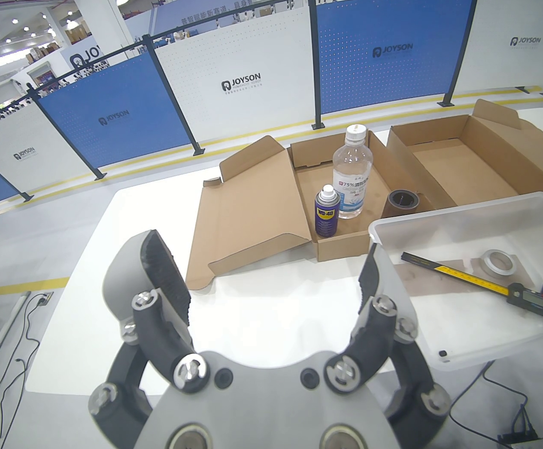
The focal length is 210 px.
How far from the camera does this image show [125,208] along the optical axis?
62.9 centimetres

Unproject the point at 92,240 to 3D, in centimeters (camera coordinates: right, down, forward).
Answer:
(-52.2, 4.4, 55.9)

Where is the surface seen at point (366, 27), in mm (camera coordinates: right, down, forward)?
(856, -1771, 1800)

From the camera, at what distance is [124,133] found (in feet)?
7.84

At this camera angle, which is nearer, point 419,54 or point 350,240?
point 350,240

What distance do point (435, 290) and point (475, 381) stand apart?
0.429 feet

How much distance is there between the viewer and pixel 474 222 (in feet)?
1.08

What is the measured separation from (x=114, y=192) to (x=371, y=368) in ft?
9.76

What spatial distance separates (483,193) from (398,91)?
2422mm

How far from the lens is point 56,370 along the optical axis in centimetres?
33.6

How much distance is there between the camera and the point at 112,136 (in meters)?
2.41

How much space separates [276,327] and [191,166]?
2366 mm

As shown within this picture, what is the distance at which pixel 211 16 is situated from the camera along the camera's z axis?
69.31 inches

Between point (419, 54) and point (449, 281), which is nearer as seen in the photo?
point (449, 281)

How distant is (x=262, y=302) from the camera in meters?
0.36

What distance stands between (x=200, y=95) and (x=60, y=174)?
99.96 inches

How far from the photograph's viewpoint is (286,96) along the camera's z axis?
2.23 meters

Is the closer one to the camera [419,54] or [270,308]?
[270,308]

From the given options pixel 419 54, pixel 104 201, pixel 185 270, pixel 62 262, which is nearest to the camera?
pixel 185 270

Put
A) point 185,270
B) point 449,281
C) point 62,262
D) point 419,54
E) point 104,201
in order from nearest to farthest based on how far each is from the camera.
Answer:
1. point 449,281
2. point 185,270
3. point 62,262
4. point 419,54
5. point 104,201

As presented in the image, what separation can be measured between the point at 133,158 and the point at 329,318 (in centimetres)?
325.9

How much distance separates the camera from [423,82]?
213.8cm

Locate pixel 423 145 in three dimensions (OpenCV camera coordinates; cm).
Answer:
(41.3, -21.6, 56.1)
